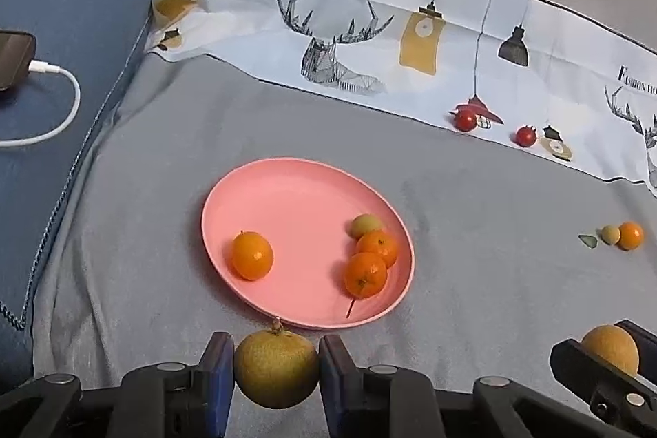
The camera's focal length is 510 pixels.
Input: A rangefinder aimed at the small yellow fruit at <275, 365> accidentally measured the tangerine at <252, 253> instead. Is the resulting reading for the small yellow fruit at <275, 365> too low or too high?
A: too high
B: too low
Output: A
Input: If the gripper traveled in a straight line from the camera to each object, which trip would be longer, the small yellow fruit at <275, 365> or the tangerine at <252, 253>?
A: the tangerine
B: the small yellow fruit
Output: A
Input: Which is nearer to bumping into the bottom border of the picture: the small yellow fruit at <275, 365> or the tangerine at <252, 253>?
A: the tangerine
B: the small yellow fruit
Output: B
